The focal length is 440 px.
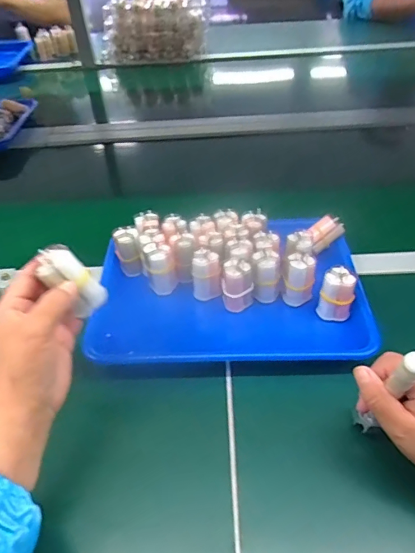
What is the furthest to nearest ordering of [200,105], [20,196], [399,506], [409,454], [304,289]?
[200,105]
[20,196]
[304,289]
[399,506]
[409,454]

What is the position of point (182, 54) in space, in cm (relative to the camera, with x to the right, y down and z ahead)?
(-7.3, -64.9, 128.8)

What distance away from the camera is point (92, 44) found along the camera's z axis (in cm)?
127.5

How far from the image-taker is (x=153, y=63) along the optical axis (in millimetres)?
1315

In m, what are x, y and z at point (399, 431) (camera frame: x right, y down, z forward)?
(0.155, 0.124, 0.355)

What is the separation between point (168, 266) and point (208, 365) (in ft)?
0.456

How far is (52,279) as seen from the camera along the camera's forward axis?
0.391 meters

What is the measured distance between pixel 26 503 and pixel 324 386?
0.298 meters

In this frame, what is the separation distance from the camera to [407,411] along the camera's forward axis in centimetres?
35.9

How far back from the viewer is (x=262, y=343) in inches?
22.76

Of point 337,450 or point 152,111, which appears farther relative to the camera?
point 152,111

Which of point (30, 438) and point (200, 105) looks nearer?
point (30, 438)

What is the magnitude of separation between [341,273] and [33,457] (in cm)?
36.2

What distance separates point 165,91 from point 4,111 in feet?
1.865

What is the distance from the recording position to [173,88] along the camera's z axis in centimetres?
139.6

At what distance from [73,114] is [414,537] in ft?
6.117

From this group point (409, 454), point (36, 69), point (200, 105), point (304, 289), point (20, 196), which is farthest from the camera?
point (200, 105)

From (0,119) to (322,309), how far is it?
823 mm

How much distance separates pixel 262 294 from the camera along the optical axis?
55.8 cm

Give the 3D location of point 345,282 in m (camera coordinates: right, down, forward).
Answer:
(0.156, 0.007, 0.498)

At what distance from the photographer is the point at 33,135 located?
949 mm

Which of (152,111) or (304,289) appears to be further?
(152,111)

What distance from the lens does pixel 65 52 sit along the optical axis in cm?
136.0
